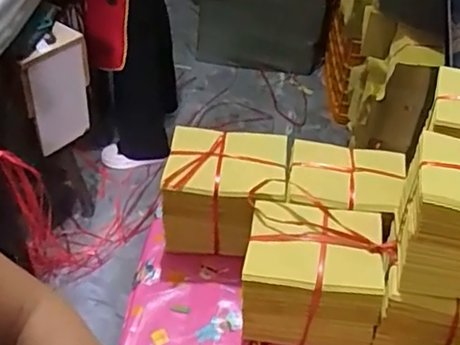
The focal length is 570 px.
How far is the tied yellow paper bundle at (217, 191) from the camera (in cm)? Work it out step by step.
Edges: (222, 131), (222, 255)
True span ~ 17.9 cm
Span in the image = 255 - 131 = 124 px
Distance = focal length * true span / span in the image = 570 * 17.9 / 124 = 82.3 cm
